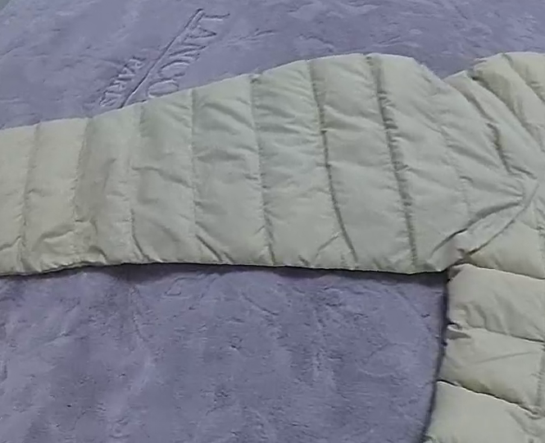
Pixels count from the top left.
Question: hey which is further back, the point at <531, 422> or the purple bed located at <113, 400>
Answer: purple bed located at <113, 400>

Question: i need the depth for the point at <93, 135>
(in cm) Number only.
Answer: 31.4

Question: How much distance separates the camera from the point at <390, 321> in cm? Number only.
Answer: 24.0

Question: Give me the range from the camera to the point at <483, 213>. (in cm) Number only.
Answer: 25.4

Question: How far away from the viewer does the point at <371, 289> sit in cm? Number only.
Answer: 25.0

